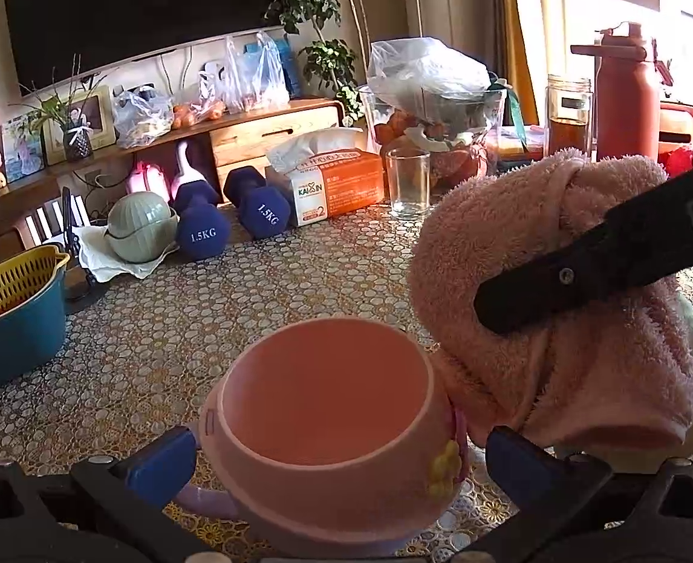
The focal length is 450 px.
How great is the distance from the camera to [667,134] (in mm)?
587

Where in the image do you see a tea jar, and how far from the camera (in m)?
(567, 112), 0.469 m

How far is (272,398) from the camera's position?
0.178 m

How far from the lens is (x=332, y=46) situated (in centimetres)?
169.4

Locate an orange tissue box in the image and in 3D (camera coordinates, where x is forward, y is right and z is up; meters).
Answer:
(335, 185), at (0.549, -0.014, 0.118)

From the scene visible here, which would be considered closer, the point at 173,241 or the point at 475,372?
the point at 475,372

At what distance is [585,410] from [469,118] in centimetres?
54.4

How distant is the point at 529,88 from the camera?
4.845ft

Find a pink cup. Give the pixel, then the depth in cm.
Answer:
[328,433], 18.6 cm

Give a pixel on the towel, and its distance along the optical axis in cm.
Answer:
(609, 363), 11.2 cm

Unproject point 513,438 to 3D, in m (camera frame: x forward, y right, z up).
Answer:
(0.109, 0.044, -0.041)

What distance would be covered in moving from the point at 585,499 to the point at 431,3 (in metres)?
1.917

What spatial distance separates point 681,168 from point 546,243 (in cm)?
67.6

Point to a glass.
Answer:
[407, 185]

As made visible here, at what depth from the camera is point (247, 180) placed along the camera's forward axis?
0.601m

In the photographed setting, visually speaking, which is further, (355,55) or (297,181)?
(355,55)

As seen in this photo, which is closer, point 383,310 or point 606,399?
point 606,399

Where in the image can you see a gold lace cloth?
(164,331)

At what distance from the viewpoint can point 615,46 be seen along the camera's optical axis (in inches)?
18.67

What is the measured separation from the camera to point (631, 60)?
0.475m

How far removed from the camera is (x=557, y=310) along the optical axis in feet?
0.386

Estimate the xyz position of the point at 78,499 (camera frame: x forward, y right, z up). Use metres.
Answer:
(0.074, -0.056, -0.044)

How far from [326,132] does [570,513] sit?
54.5cm
